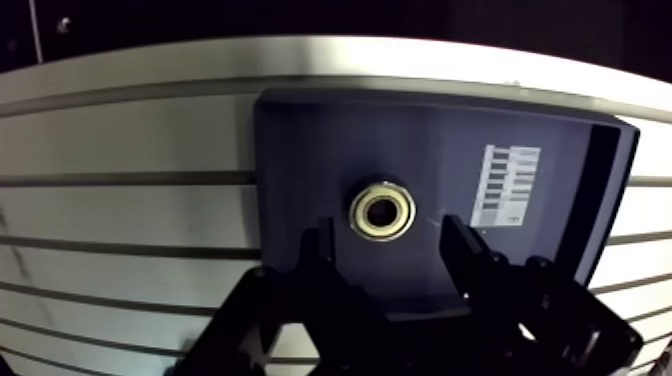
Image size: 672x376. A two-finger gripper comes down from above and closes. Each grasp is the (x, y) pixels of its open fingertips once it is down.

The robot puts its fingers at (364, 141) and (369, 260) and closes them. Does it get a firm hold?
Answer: Yes

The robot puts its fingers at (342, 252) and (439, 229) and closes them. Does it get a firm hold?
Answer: No

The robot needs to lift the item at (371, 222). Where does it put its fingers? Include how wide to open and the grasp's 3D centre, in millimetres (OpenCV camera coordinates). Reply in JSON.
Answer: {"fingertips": [[330, 220], [430, 188]], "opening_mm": 56, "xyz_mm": [31, 7, 200]}

